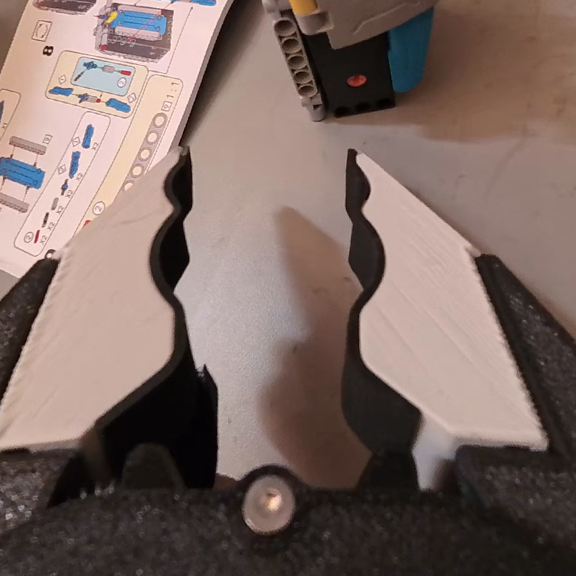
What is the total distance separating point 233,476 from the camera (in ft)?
0.530

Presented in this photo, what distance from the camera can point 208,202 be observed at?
0.187 meters

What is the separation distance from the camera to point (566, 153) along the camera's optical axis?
15.1 centimetres

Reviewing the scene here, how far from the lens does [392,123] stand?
0.561 ft

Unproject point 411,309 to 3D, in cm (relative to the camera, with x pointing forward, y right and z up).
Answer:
(8.4, 2.1, -0.3)

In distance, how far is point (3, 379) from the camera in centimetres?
7.2

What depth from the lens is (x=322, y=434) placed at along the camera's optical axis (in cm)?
15.6

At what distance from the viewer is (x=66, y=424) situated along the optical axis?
0.220 ft

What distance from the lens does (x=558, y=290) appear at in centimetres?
14.4

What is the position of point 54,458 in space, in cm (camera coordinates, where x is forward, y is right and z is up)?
(6.4, -3.0, -2.0)

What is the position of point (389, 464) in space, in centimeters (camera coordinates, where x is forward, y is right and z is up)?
(6.4, 1.3, -2.1)

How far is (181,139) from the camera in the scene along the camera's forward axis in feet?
0.643
